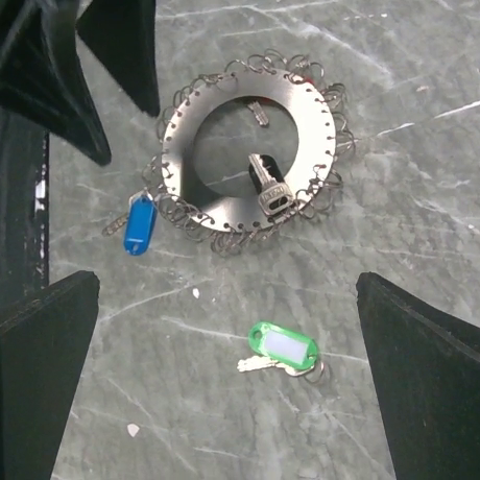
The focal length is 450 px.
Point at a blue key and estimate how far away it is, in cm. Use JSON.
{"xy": [143, 211], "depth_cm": 37.0}
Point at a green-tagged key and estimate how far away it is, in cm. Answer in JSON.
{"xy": [278, 343], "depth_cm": 30.3}
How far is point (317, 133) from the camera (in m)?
0.34
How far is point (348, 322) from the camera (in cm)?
29.7
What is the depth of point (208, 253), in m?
0.34
